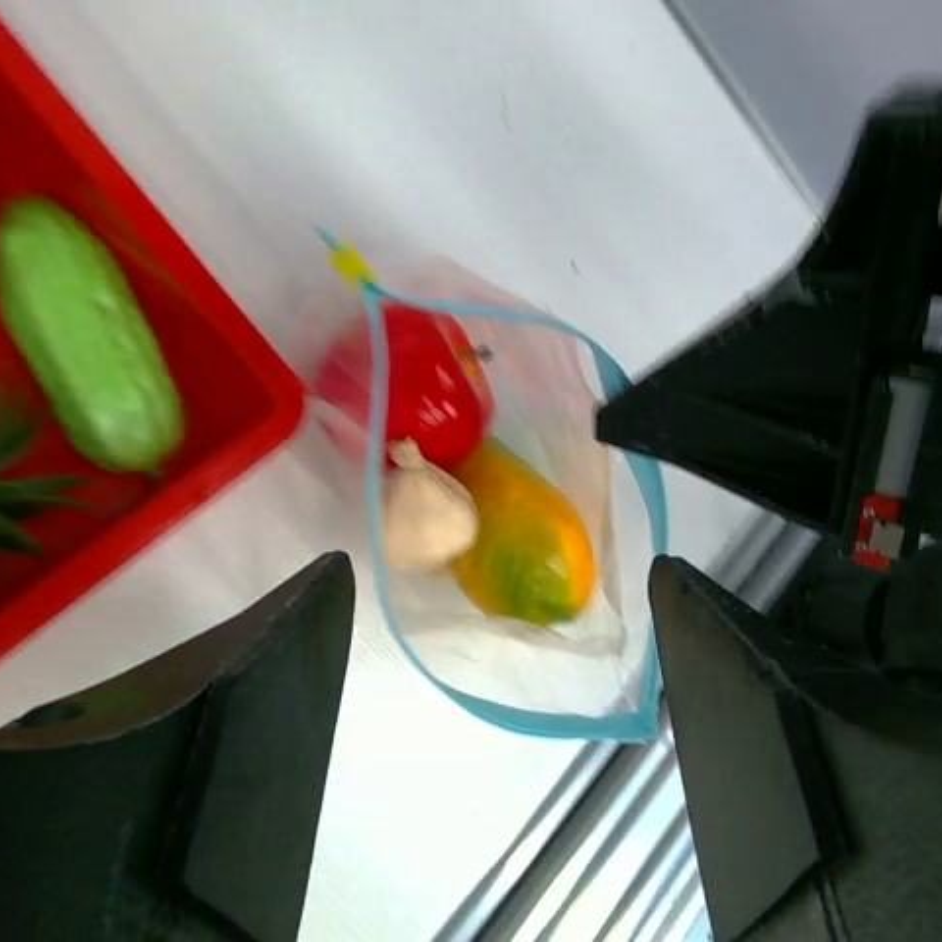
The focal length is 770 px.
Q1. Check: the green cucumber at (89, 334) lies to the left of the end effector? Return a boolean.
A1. True

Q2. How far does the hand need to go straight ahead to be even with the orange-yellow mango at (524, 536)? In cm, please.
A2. Roughly 12.1 centimetres

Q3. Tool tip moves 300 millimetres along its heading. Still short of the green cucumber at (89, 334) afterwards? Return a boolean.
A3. False

